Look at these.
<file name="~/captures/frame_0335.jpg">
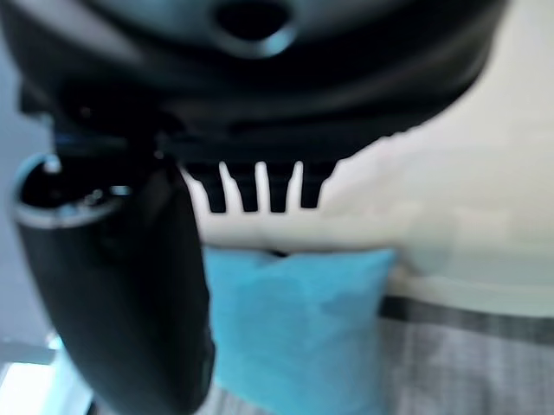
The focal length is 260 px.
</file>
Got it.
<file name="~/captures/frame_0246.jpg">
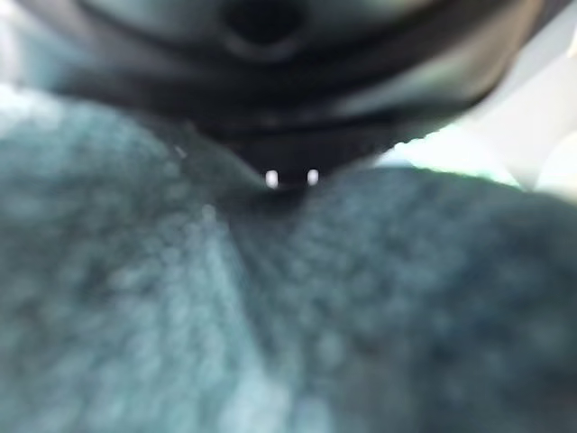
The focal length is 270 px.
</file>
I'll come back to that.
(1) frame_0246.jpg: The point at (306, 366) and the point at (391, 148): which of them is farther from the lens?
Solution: the point at (391, 148)
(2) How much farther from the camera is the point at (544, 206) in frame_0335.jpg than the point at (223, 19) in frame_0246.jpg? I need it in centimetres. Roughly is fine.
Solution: 17 cm
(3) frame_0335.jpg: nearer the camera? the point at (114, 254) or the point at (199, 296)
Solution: the point at (114, 254)
